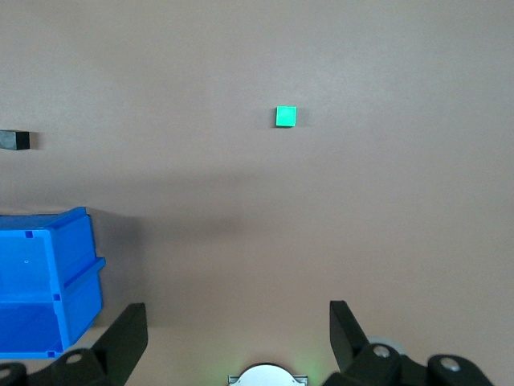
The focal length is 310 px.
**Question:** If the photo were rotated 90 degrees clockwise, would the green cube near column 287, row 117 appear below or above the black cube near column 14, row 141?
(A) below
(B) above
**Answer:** (A) below

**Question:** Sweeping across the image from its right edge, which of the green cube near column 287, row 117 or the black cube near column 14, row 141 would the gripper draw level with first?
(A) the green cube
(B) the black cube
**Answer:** (A) the green cube

